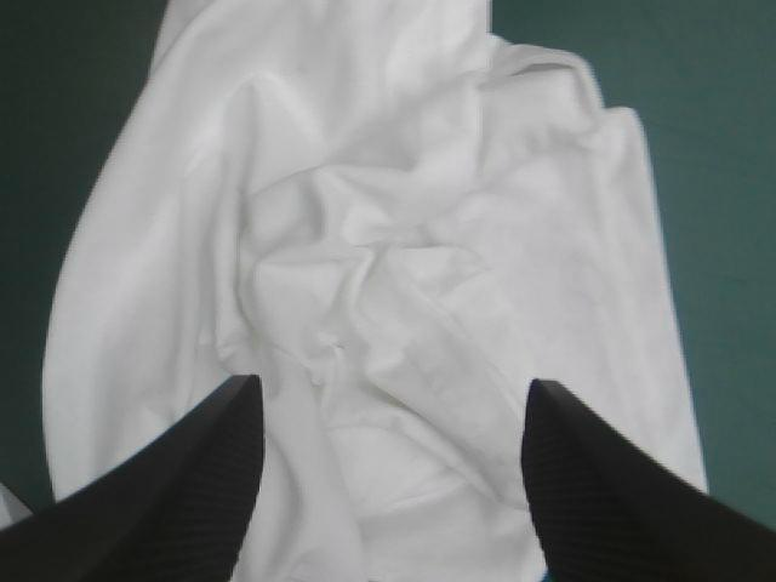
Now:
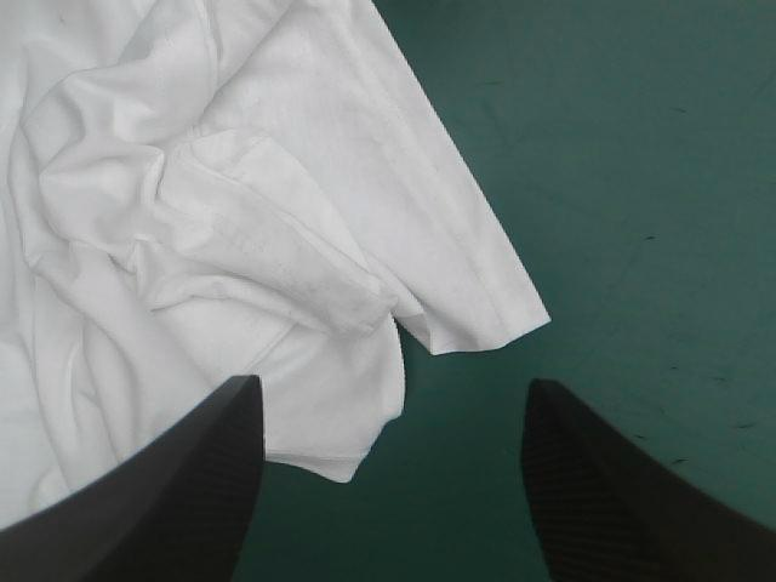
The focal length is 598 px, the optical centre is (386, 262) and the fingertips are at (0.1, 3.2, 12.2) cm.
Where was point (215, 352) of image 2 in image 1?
[368, 482]
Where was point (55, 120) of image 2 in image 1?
[288, 206]
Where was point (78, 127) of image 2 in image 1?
[312, 223]
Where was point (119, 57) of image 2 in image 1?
[354, 132]
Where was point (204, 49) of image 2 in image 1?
[465, 170]
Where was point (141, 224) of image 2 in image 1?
[336, 333]
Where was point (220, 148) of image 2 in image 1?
[431, 266]
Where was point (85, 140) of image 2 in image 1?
[321, 242]
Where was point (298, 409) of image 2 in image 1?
[427, 554]
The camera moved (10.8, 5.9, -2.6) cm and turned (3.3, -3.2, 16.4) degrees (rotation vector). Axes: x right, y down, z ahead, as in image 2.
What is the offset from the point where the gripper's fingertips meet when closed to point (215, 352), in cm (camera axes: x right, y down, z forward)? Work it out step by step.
Match in image 1: (368, 482)
Lens distortion: small
Corrected for the turn = (368, 482) rotated by (-3.3, 3.2, -16.4) degrees = (470, 513)
Parallax in x = 470 - 215 = 255 px
Pixels from centre = 470 - 386 = 84 px
Depth = (focal length * move right - pixels from centre * move ahead) / parallax = (598 * 10.8 - 84 * (-2.6)) / 255 = (6458.4 - (-218.4)) / 255 = 6676.8 / 255 = 26.2 cm
Right of the camera = (x - centre x) * depth / focal length = (215 - 386) * 26.2 / 598 = -7.5 cm
Down from the camera = (y - centre y) * depth / focal length = (352 - 262) * 26.2 / 598 = 3.9 cm
From the fingertips = (right, down, depth) - fingertips = (-7.5, 3.9, 26.2) - (0.1, 3.2, 12.2) = (-7.6, 0.7, 14.0) cm
Between the fingers? no
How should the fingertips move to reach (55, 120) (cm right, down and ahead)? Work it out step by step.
Match in image 1: (288, 206)
Lens distortion: small
Corrected for the turn = (288, 206) rotated by (-3.3, 3.2, -16.4) degrees = (315, 265)
Parallax in x = 315 - 55 = 260 px
Pixels from centre = 315 - 386 = -71 px
Depth = (focal length * move right - pixels from centre * move ahead) / parallax = (598 * 10.8 - (-71) * (-2.6)) / 260 = (6458.4 - 184.6) / 260 = 6273.8 / 260 = 24.1 cm
Right of the camera ~ -13.1 cm
Down from the camera ~ -5.7 cm
From the fingertips = (right, down, depth) - fingertips = (-13.1, -5.7, 24.1) - (0.1, 3.2, 12.2) = (-13.2, -8.9, 11.9) cm
Between the fingers? no
